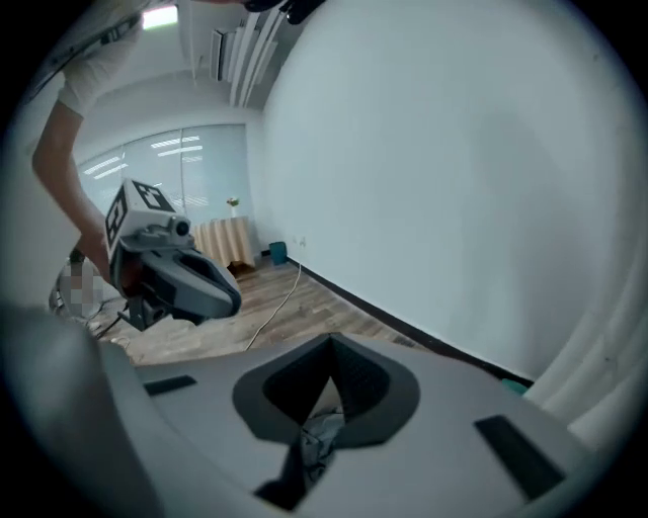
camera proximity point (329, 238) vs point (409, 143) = point (409, 143)
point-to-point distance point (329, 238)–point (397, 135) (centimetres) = 71.7
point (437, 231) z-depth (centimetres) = 50.0
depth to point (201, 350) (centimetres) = 64.5
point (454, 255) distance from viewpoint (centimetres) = 46.5
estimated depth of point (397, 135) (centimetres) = 50.3
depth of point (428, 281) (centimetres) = 57.7
